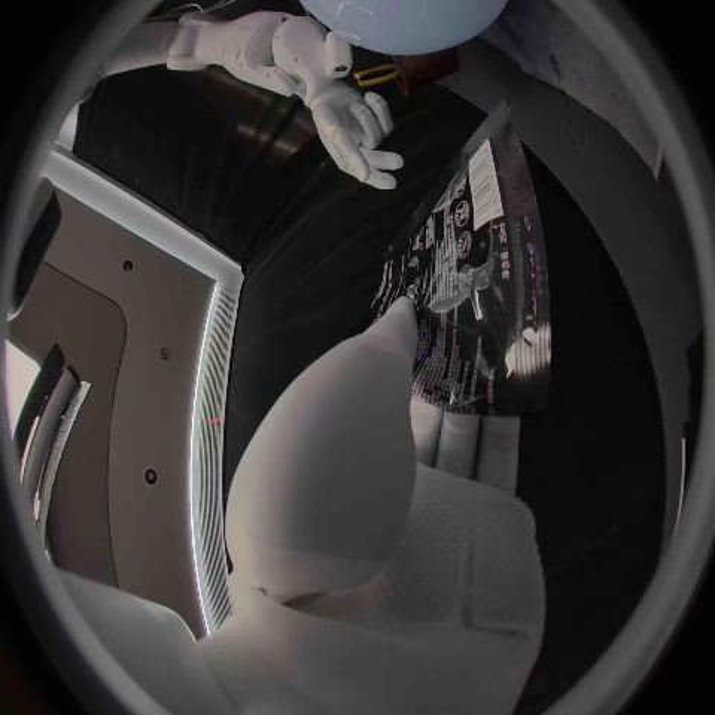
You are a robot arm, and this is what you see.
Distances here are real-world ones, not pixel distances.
Q1. Tell me the distance between the point at (213, 495) and the point at (249, 231).
A1. ~137.6 centimetres

Q2. What depth would a depth sensor at the camera report for the point at (249, 231)?
A2. ~121.5 centimetres

Q3. Distance of the point at (230, 350) relative to the point at (239, 249)?
A3. ~64.6 centimetres

Q4. What depth does the camera see the point at (213, 495) at?
A4. ~85.1 centimetres

